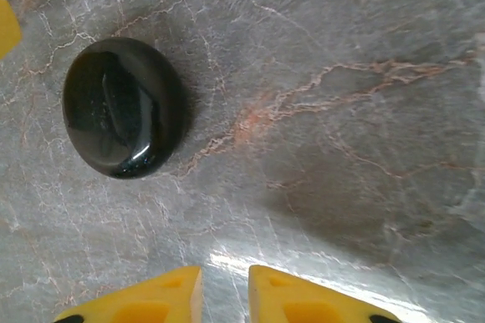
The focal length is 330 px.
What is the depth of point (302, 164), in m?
0.102
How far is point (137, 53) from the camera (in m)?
0.103
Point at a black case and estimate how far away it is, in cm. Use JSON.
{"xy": [125, 108], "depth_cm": 10.5}
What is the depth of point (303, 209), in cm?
10.5
